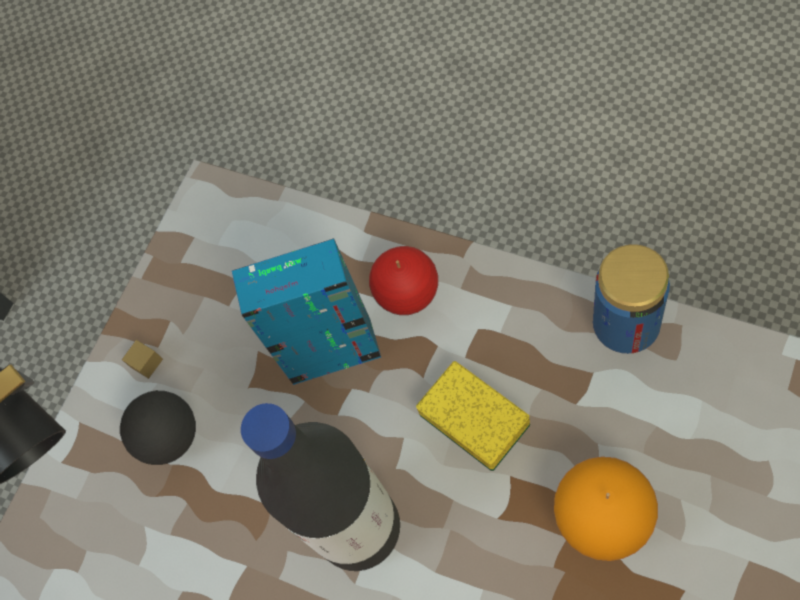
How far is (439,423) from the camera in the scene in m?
0.878

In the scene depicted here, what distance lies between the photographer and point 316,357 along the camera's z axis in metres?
0.899

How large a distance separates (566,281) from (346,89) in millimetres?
1111

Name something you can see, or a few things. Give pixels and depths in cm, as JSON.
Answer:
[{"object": "sponge", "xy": [473, 415], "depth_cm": 87.6}, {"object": "jar", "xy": [630, 298], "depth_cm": 81.0}]

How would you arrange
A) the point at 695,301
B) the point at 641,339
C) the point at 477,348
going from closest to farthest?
the point at 641,339 → the point at 477,348 → the point at 695,301

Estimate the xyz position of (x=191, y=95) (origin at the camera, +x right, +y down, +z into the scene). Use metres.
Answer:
(-0.412, -0.404, 2.000)

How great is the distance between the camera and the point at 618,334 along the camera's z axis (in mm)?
864

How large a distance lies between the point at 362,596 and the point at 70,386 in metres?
1.081

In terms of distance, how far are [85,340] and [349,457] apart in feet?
4.051

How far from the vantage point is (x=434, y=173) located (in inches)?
72.71

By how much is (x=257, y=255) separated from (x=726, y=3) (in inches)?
50.47

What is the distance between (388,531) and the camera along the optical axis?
0.825 m

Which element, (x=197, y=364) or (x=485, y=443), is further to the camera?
(x=197, y=364)

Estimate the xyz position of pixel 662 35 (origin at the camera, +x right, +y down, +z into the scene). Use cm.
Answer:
(49.1, -49.5, 189.5)

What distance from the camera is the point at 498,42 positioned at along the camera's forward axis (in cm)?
194.3

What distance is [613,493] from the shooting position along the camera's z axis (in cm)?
78.3

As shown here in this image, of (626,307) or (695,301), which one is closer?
(626,307)

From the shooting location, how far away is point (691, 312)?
91.3cm
